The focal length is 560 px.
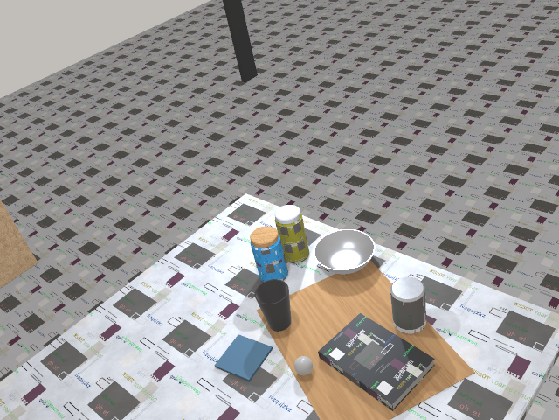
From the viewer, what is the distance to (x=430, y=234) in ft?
8.470

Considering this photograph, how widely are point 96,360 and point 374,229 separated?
1628 mm

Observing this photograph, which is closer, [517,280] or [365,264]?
[365,264]

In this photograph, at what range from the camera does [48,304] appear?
2.689m

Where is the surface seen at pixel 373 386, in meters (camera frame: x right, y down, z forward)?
(0.189, 0.354, 1.116)

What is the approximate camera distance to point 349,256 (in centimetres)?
146.0

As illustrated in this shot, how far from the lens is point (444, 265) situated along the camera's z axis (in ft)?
7.886

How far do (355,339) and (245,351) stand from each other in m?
0.250

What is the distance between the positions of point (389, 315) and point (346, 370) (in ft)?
0.629

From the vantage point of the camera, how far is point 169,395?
122.3 cm

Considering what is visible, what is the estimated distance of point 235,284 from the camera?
1.465m

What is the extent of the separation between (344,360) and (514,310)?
1.314 feet

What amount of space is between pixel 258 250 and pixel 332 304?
22.1 cm

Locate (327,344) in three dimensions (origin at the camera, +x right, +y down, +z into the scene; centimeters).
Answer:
(10.5, 29.4, 122.3)

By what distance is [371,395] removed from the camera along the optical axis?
1123 mm

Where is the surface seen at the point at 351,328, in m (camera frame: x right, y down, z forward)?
(0.161, 0.265, 1.245)

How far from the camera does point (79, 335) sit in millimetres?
1423

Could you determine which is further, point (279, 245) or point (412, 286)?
point (279, 245)

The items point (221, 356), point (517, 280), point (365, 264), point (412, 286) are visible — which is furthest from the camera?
point (517, 280)

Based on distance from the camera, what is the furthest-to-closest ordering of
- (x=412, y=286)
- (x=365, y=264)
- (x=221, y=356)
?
(x=365, y=264), (x=221, y=356), (x=412, y=286)

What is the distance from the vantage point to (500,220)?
2.568 metres

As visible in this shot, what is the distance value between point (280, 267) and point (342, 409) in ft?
1.338
